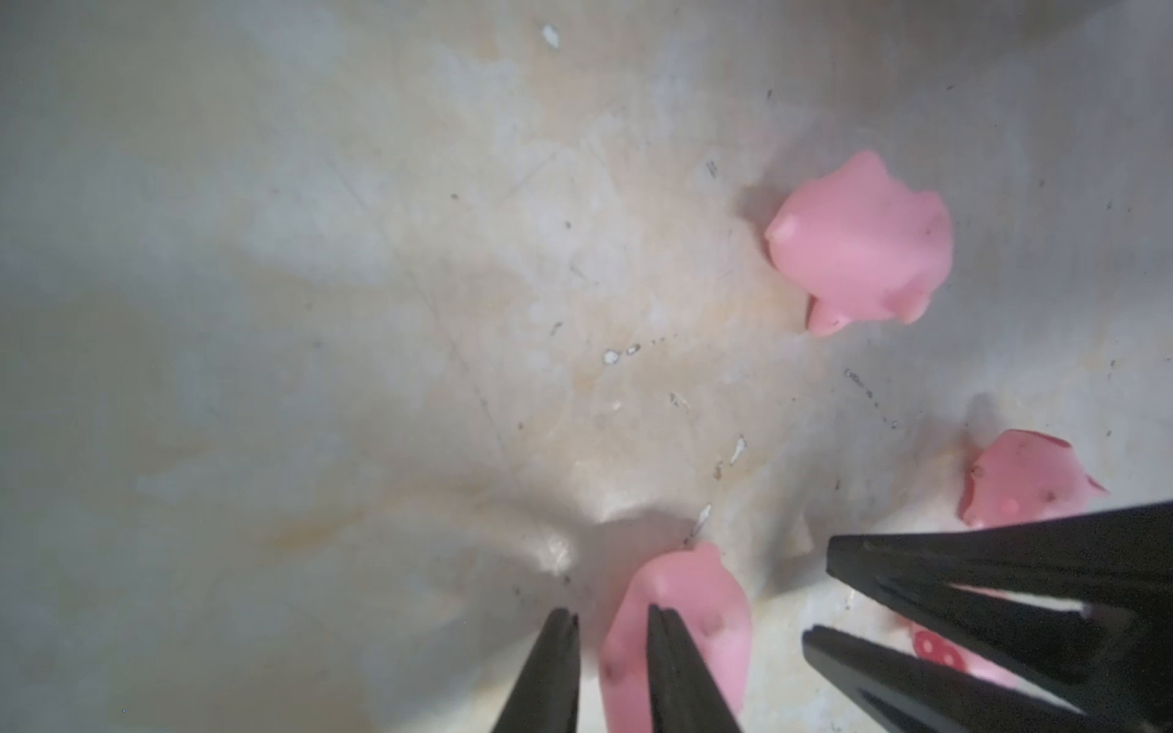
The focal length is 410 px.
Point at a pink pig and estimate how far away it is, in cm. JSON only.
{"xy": [857, 235], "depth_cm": 9.1}
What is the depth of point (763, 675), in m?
0.133
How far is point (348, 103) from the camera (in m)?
0.072
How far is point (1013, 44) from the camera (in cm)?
14.2
